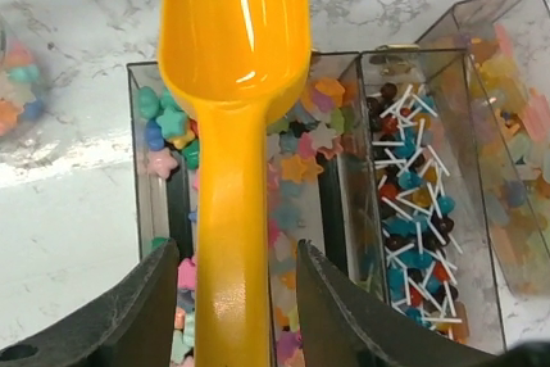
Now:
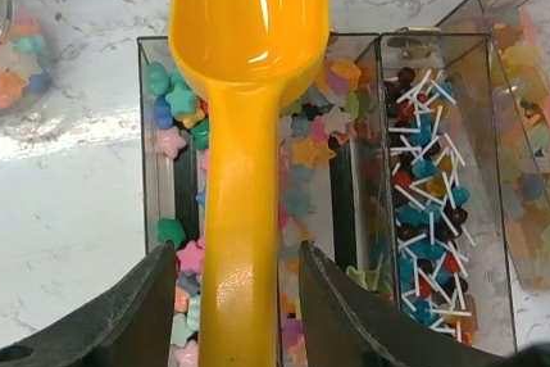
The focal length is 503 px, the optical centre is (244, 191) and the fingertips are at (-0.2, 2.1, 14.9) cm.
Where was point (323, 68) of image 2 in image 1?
[308, 86]
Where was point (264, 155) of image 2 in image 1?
[253, 170]
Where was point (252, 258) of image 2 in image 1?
[244, 268]
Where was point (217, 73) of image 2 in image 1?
[206, 94]
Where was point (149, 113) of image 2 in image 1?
[141, 136]
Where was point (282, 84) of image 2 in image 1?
[268, 100]
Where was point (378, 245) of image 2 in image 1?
[368, 256]
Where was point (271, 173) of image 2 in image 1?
[260, 188]
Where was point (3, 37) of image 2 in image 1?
out of view
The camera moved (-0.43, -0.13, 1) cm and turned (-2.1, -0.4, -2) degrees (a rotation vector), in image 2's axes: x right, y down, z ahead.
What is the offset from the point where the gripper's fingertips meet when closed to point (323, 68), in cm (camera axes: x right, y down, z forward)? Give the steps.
In image 1: (308, 86)
Lens distortion: small
With the camera's turn undone = (308, 86) rotated by (2.1, 0.4, 2) degrees = (316, 69)
Parallax in x = 316 - 323 = -7 px, too small to triangulate
Depth by eye ≈ 36.4 cm
Right of the camera = (x - centre x) · depth / focal length = (323 - 244) · 36.4 / 503 = 5.7 cm
Down from the camera = (y - centre y) · depth / focal length = (68 - 191) · 36.4 / 503 = -8.9 cm
Offset = (right, down, depth) - fingertips = (5.7, -8.9, 36.4) - (-0.2, 2.1, 14.9) = (5.9, -11.0, 21.5) cm
Between the fingers? no
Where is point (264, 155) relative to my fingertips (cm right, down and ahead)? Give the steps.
In image 1: (253, 170)
Lens distortion: too large to triangulate
Depth by eye ≈ 15.8 cm
Right of the camera = (x - centre x) · depth / focal length = (264 - 244) · 15.8 / 503 = 0.6 cm
Down from the camera = (y - centre y) · depth / focal length = (155 - 191) · 15.8 / 503 = -1.1 cm
Offset = (right, down, depth) - fingertips = (0.6, -1.1, 15.8) - (-0.2, 2.1, 14.9) = (0.8, -3.2, 0.9) cm
Between the fingers? no
